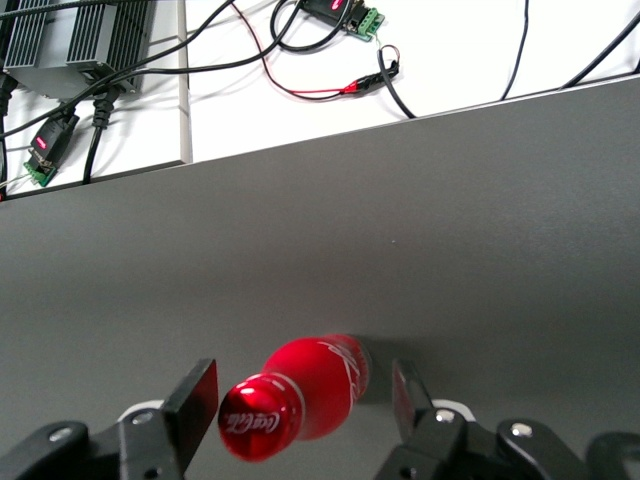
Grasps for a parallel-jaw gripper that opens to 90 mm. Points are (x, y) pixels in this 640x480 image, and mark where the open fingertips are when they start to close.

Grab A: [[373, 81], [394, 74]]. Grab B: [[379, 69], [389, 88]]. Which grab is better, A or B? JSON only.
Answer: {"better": "A", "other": "too_narrow"}

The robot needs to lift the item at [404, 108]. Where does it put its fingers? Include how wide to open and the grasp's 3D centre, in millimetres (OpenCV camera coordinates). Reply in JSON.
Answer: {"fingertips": [[373, 90], [400, 80]], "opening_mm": 27, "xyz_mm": [60, -148, 367]}

